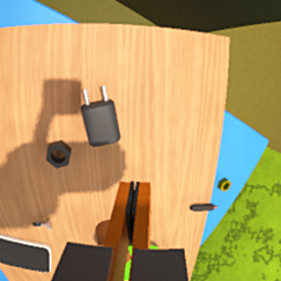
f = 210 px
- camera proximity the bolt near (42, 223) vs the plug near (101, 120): the plug
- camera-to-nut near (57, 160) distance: 0.219 metres
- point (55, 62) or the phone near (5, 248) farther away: the phone near (5, 248)
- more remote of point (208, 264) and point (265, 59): point (265, 59)
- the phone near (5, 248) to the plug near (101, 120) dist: 0.258 metres
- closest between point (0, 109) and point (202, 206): point (0, 109)
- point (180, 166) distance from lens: 0.271 metres
